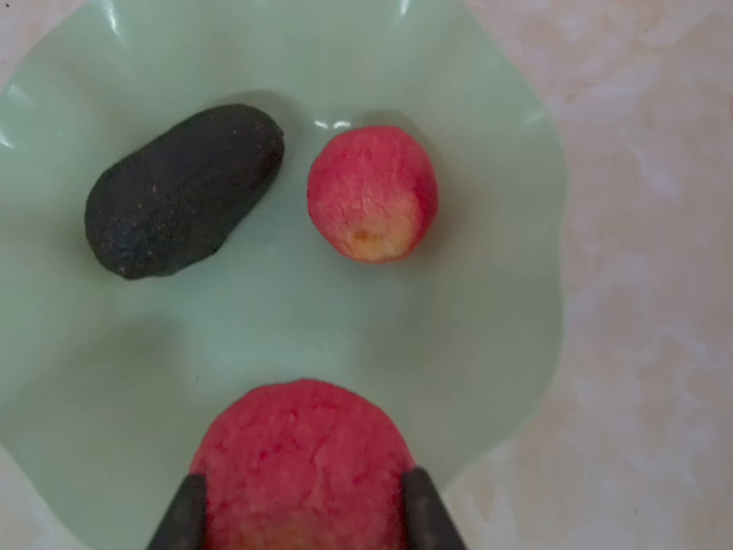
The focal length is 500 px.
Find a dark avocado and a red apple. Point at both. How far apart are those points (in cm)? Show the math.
Dark avocado: pixel (177, 193), depth ~ 20.2 cm
Red apple: pixel (370, 177), depth ~ 19.1 cm
Offset across the image ~ 7.6 cm
Depth offset = 20.2 - 19.1 = 1.1 cm
Straight-line distance = sqrt(offset across the image**2 + depth offset**2) = sqrt(7.6**2 + 1.1**2) = 7.7 cm
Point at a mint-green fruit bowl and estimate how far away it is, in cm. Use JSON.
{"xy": [300, 26], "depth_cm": 22.1}
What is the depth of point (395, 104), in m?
0.221
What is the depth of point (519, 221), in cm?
18.0
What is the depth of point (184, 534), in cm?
7.7
